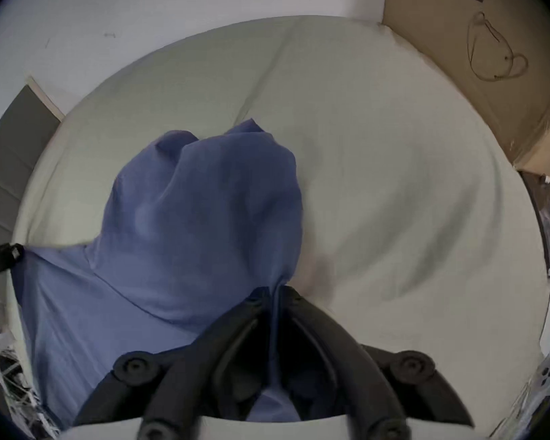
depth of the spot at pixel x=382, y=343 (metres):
0.090
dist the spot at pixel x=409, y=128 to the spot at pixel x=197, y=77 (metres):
0.286
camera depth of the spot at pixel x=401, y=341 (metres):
0.088
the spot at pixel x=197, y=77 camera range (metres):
0.218
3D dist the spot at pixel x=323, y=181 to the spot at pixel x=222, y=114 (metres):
0.127
